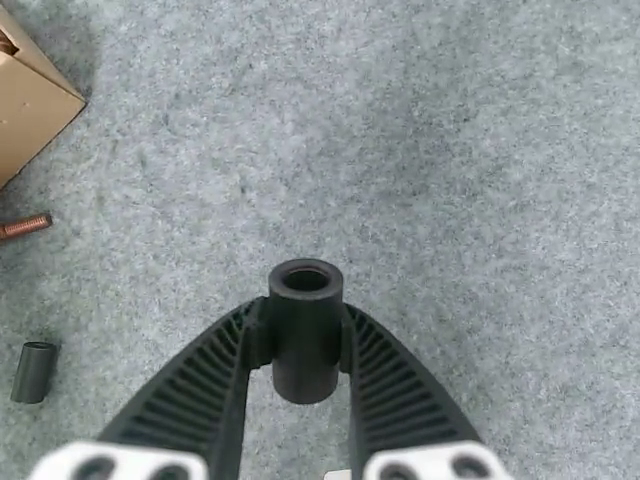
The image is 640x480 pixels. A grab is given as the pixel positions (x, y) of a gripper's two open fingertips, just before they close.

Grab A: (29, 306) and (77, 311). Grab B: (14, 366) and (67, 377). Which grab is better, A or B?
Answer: B

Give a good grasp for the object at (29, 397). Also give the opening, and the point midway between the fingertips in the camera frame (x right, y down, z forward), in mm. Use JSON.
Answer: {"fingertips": [[13, 364], [68, 376]], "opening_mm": 39, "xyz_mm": [-182, 82, 285]}

